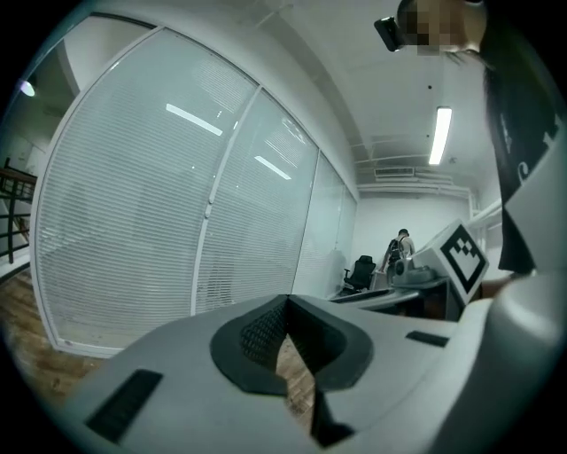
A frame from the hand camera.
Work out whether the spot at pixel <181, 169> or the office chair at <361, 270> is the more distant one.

The office chair at <361, 270>.

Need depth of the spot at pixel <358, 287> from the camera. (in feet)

10 feet.

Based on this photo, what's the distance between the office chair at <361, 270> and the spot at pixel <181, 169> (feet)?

14 feet.

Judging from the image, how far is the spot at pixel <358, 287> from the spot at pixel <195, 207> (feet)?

12 feet.

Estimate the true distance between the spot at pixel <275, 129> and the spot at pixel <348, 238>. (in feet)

10 feet.

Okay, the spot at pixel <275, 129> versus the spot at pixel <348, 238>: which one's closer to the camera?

The spot at pixel <275, 129>.

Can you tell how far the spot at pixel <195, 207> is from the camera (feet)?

3 feet.

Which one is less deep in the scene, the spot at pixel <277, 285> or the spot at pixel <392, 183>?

The spot at pixel <277, 285>.

